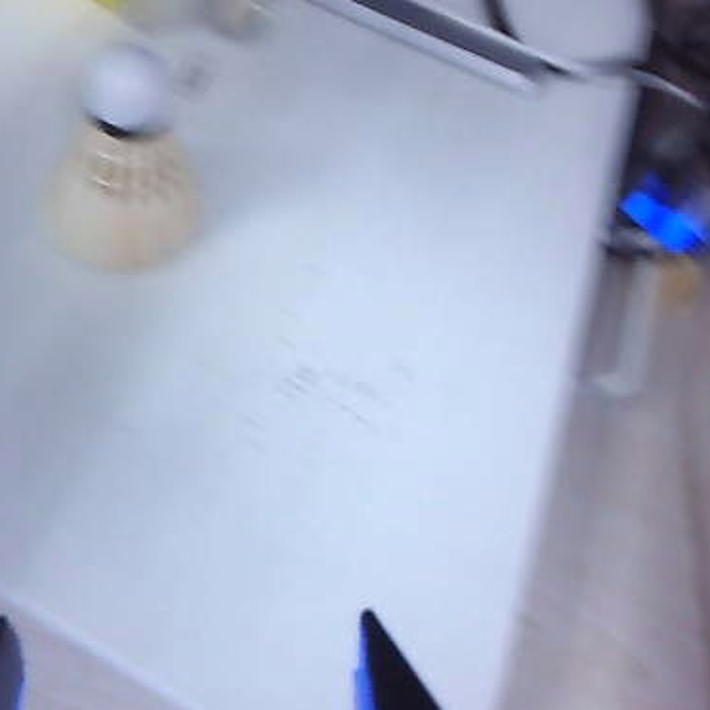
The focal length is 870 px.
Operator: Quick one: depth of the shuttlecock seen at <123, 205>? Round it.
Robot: About 32 centimeters.
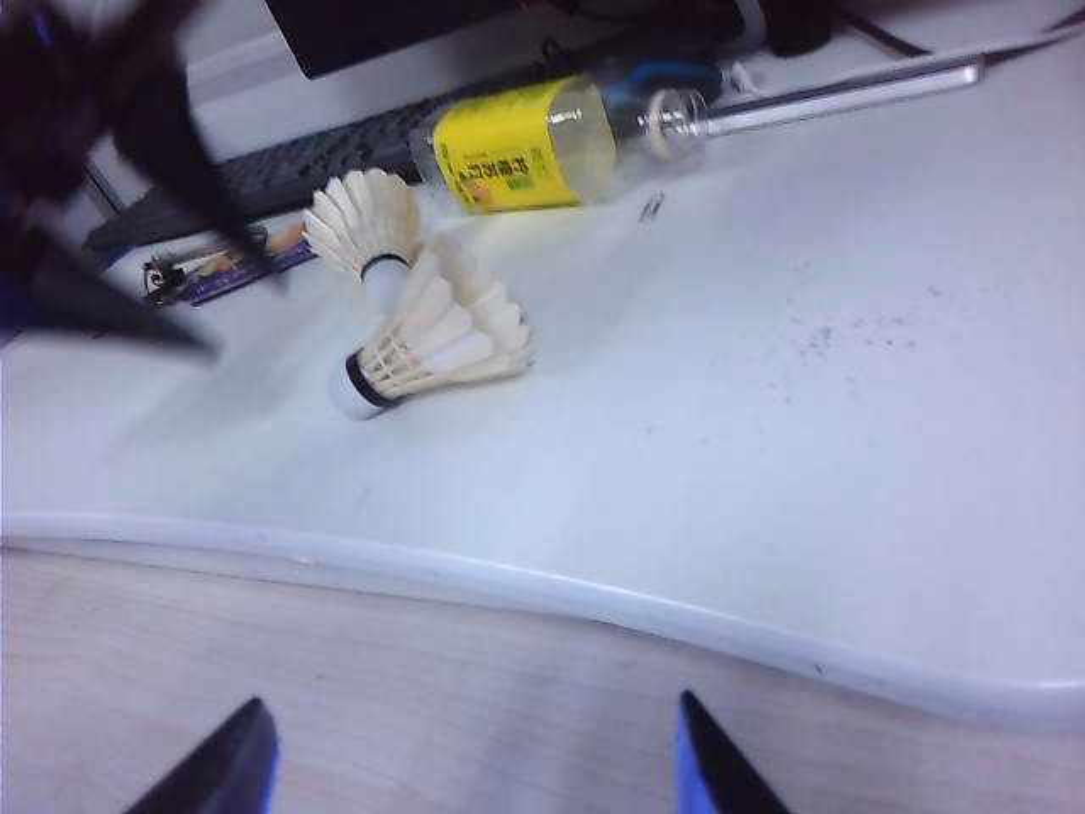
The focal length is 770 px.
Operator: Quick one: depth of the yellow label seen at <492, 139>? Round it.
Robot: About 42 centimeters.
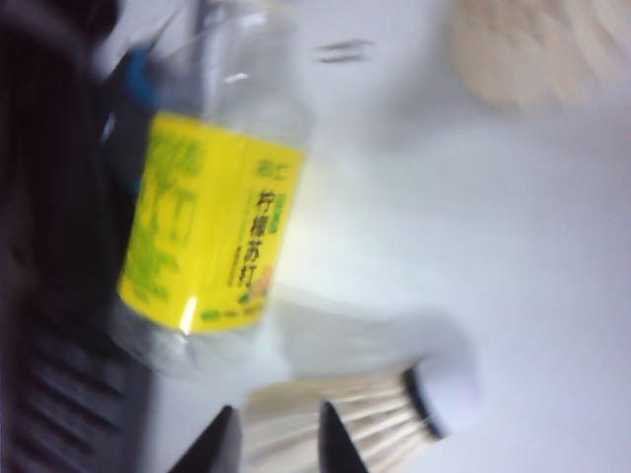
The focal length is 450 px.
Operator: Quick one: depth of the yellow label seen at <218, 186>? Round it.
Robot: About 17 centimeters.
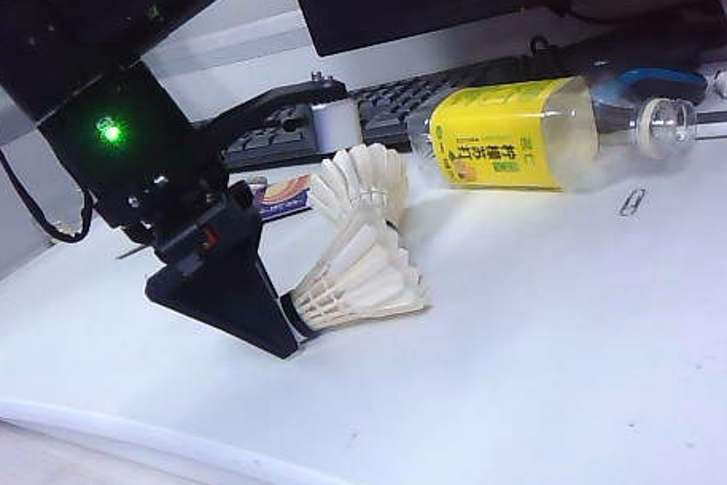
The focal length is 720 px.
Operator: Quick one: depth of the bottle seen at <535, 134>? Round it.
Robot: About 41 centimeters.
